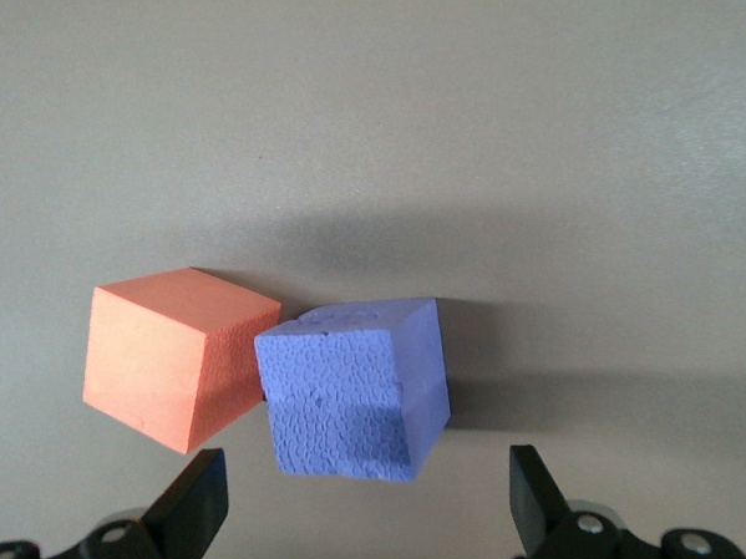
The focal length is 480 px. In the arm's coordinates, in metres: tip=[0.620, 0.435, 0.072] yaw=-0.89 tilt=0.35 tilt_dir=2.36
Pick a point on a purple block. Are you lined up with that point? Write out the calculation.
Purple block: pixel (353, 372)
Going straight down, the gripper lands at: (381, 439)
Offset right in the image ≈ -0.010 m
Offset up in the image ≈ 0.024 m
Image right, in the arm's axes = (cos(yaw), sin(yaw)) = (cos(-0.89), sin(-0.89)) = (0.629, -0.777)
Image up, in the arm's axes = (-sin(yaw), cos(yaw)) = (0.777, 0.629)
Move = offset right × image right + offset up × image up = -0.010 × (0.629, -0.777) + 0.024 × (0.777, 0.629) = (0.012, 0.023) m
Target = tip + move = (0.620, 0.435) + (0.012, 0.023) = (0.632, 0.458) m
Length of the move = √(0.012² + 0.023²) = 0.026 m
Lined up (within 0.02 m)? 0.026 ≥ 0.02, so no
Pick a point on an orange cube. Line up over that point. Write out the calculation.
Orange cube: pixel (169, 360)
Going straight down, the gripper lands at: (381, 439)
Offset right in the image ≈ -0.097 m
Offset up in the image ≈ 0.019 m
Image right, in the arm's axes = (cos(yaw), sin(yaw)) = (cos(-0.89), sin(-0.89)) = (0.629, -0.777)
Image up, in the arm's axes = (-sin(yaw), cos(yaw)) = (0.777, 0.629)
Move = offset right × image right + offset up × image up = -0.097 × (0.629, -0.777) + 0.019 × (0.777, 0.629) = (-0.046, 0.087) m
Target = tip + move = (0.620, 0.435) + (-0.046, 0.087) = (0.574, 0.522) m
Length of the move = √((-0.046)² + 0.087²) = 0.098 m
Already lined up (within 0.02 m)? 0.098 ≥ 0.02, so no
